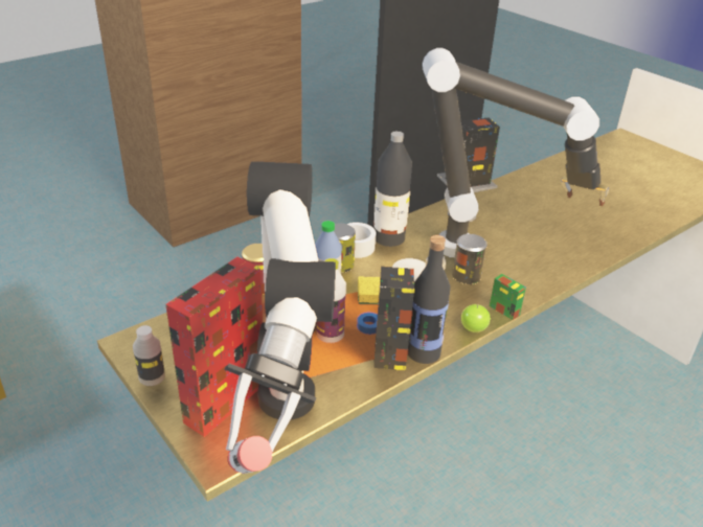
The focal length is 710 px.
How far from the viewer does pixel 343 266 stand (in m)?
1.82

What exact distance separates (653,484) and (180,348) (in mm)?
1704

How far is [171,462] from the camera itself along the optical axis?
227.2 cm

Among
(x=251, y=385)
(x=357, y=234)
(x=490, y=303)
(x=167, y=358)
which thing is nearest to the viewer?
(x=251, y=385)

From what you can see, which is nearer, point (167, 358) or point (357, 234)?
point (167, 358)

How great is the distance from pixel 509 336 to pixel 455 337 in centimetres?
126.3

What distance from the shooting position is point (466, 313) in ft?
5.38

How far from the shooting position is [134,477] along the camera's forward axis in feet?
7.28

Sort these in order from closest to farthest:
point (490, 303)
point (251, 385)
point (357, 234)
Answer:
point (251, 385) → point (490, 303) → point (357, 234)

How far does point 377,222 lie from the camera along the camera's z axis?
192.0cm

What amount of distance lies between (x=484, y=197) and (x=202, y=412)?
1185 mm

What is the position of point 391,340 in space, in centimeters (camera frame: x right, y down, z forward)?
(8.4, 16.1, 150.1)

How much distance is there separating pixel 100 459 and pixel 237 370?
5.029ft

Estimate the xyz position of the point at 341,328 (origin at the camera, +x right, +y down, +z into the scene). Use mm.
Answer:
(-22, 147, 1606)

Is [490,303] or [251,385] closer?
[251,385]

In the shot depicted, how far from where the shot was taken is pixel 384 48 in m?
2.83

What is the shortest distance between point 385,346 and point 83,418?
1.38 meters

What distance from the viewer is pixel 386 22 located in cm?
277.6

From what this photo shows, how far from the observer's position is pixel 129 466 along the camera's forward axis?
225.1 centimetres

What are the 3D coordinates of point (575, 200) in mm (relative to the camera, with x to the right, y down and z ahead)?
(675, -191, 2179)

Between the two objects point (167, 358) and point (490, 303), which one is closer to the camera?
point (167, 358)

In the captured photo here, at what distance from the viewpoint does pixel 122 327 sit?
2795mm

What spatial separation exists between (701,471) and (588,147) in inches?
49.61
